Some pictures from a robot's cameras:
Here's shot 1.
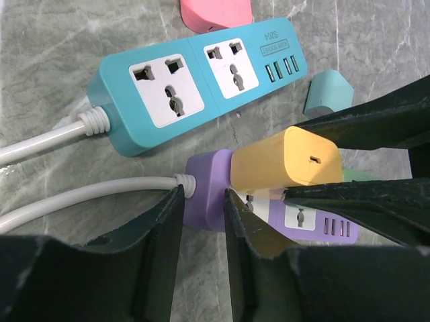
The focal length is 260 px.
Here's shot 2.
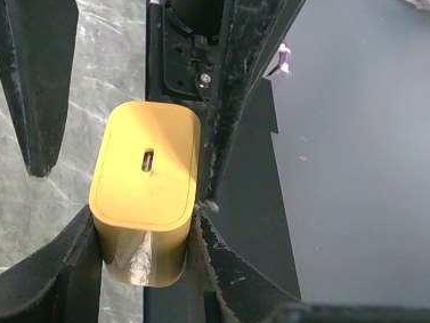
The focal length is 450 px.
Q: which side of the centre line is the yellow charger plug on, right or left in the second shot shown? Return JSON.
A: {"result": "left"}
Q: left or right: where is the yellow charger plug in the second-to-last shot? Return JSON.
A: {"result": "right"}
